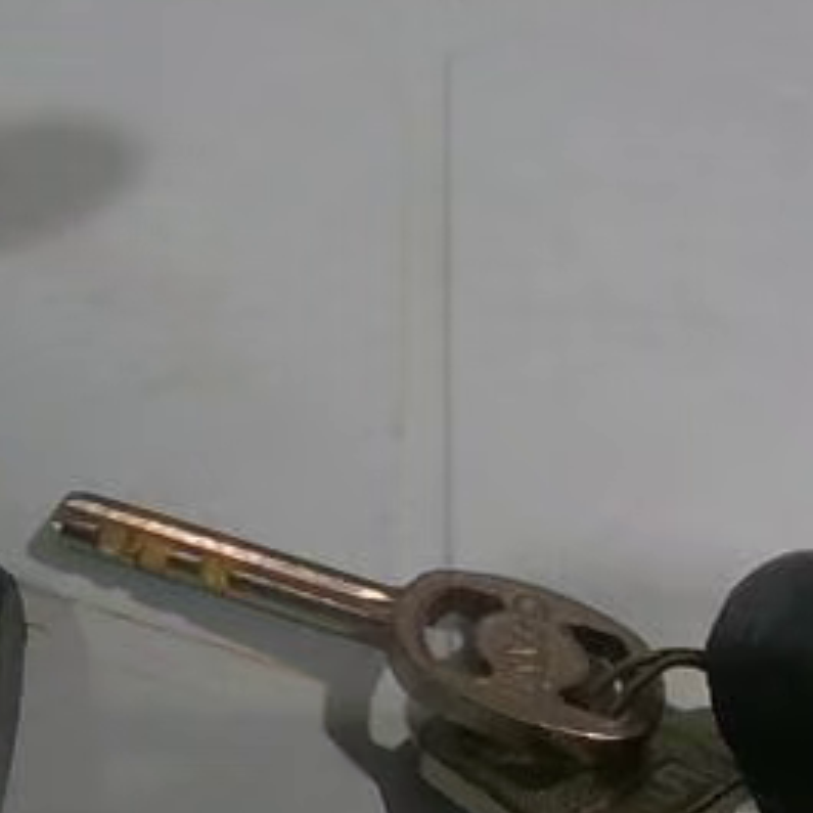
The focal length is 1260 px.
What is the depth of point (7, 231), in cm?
13.8
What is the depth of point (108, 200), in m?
0.145
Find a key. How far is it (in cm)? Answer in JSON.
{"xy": [492, 655], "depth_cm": 11.0}
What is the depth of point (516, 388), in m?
0.140
